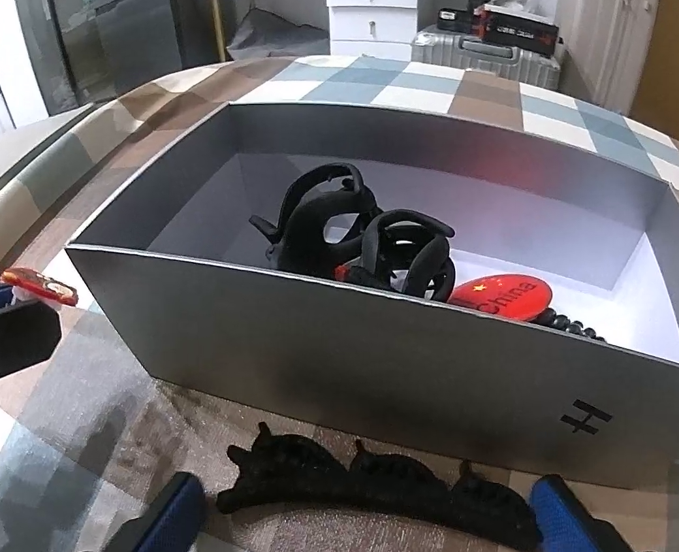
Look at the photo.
**Give me the range from the camera to the spot at pixel column 350, row 304. [inches] Format: JSON**
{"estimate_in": 3.0}

**Give me the depth of the spot at pixel column 380, row 81. [inches] Format: JSON**
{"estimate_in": 14.8}

**Say the depth of the spot at pixel column 282, row 391. [inches] Format: JSON**
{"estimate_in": 4.4}

**I'd like the distance from the camera to the spot at pixel column 476, row 57. [inches] Format: JSON**
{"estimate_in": 43.0}

**Based on this photo, what's the distance between the spot at pixel column 668, row 126 and the spot at pixel column 476, row 57? [inches] Format: JSON**
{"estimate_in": 48.5}

**Tell me the distance between the camera and the spot at pixel column 668, row 126. [inches] Format: JSON**
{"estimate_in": 55.9}

**Need depth of the spot at pixel column 532, row 456 from the camera. [inches] Format: JSON**
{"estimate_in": 3.8}

